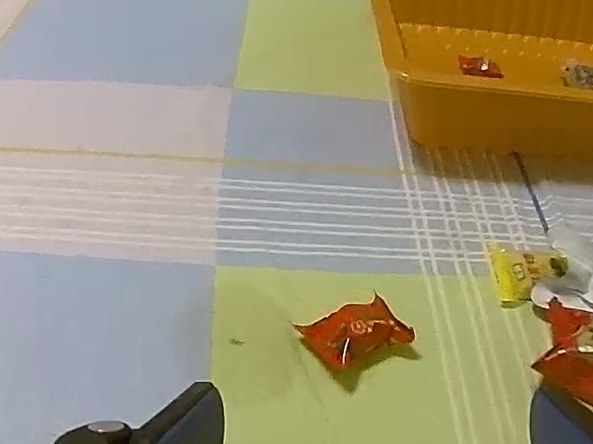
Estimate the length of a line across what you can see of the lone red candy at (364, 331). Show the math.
Real span ≈ 3.8 cm
Edge pixels: (312, 353), (398, 318)
Span in the image = √((398 - 312)² + (353 - 318)²) = 93 px
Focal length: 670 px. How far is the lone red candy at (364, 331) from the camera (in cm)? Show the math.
Depth = focal length × real span / span in the image = 670 × 3.8 / 93 = 27.4 cm
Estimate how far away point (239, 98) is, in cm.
39.7
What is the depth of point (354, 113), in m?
0.407
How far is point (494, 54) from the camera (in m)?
0.490
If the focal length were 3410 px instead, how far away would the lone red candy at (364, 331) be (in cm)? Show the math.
Depth = focal length × real span / span in the image = 3410 × 3.8 / 93 = 139.3 cm
